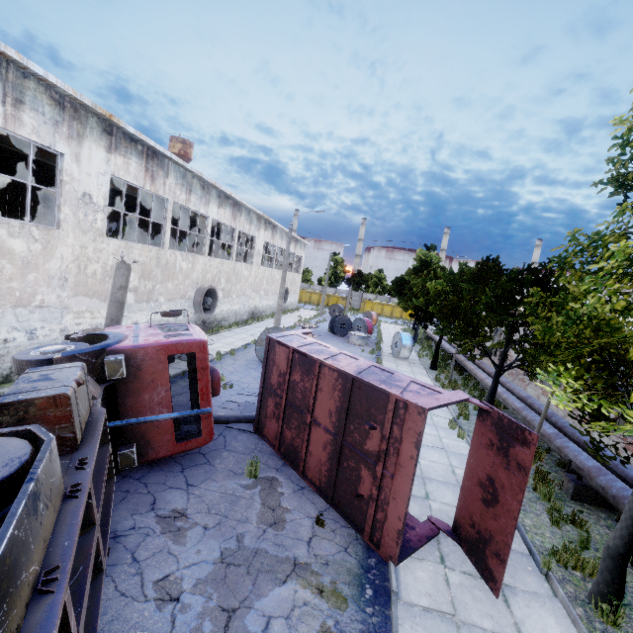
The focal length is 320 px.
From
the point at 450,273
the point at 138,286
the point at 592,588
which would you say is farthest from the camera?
the point at 450,273

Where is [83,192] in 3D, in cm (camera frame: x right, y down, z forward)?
(-892, -475, 1212)

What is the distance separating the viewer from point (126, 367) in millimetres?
6840

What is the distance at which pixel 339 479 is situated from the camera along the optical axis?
7012 millimetres

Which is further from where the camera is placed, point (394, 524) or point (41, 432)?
point (394, 524)

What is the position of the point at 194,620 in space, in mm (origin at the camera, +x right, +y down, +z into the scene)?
(-1741, 4335, 4512)

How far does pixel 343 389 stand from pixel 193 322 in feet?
54.6

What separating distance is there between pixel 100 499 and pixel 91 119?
13673 millimetres

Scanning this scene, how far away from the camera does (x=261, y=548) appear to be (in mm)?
5855

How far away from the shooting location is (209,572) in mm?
5250

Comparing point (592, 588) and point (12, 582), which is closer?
point (12, 582)

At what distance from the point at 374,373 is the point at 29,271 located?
1194cm

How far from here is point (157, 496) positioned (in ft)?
22.1

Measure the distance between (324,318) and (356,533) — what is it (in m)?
33.5

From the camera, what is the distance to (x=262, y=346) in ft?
55.6

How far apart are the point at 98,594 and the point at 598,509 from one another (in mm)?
11662

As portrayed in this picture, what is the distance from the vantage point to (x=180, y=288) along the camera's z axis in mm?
19078

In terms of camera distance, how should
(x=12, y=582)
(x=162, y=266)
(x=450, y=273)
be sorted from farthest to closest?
(x=450, y=273)
(x=162, y=266)
(x=12, y=582)

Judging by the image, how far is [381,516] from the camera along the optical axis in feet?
20.0

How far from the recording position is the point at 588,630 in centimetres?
527

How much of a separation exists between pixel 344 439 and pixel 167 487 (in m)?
4.08

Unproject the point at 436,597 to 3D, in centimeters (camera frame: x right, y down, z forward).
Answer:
(204, 478, 538)
